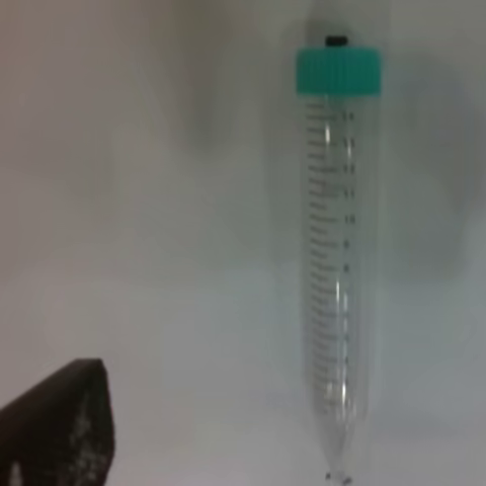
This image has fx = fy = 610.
Q: Looking at this photo, what's the depth of the teal-green cap at pixel 339,71? Reply in plain English.
A: Measured from the camera, the teal-green cap at pixel 339,71 is 0.162 m away.
Q: Looking at this photo, what's the depth of the test tube at pixel 339,263? Reply in plain English.
A: Measured from the camera, the test tube at pixel 339,263 is 0.180 m away.
Q: How broad is the teal-green cap at pixel 339,71? Reply in plain English.
A: The breadth of the teal-green cap at pixel 339,71 is about 0.012 m.
Q: I need the length of the teal-green cap at pixel 339,71. Reply in plain English.
A: The actual length of the teal-green cap at pixel 339,71 is close to 0.023 m.
